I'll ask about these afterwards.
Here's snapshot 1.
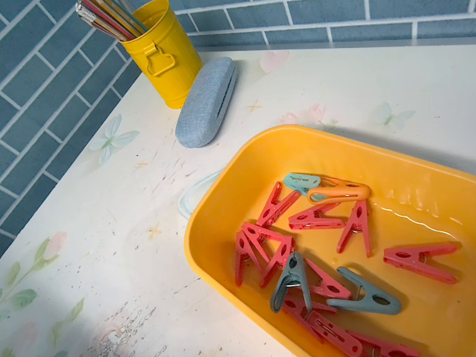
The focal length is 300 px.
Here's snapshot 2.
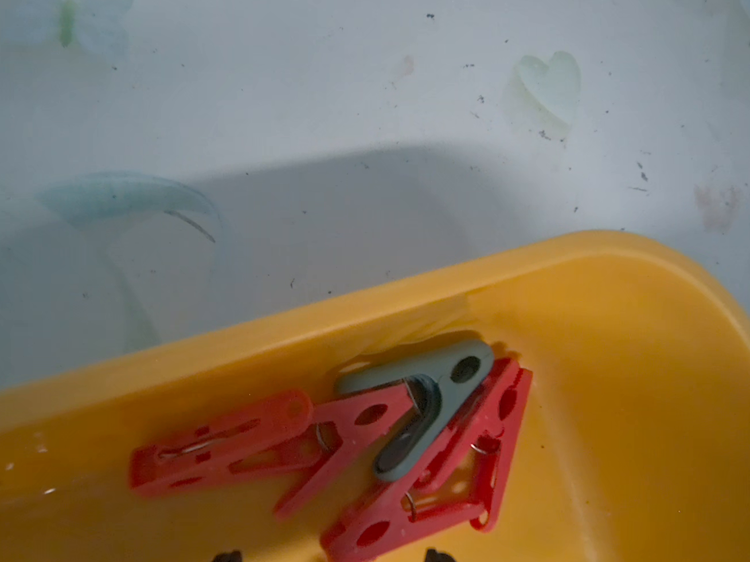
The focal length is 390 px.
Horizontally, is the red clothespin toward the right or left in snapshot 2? left
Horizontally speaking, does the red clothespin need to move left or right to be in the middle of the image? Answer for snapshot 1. left
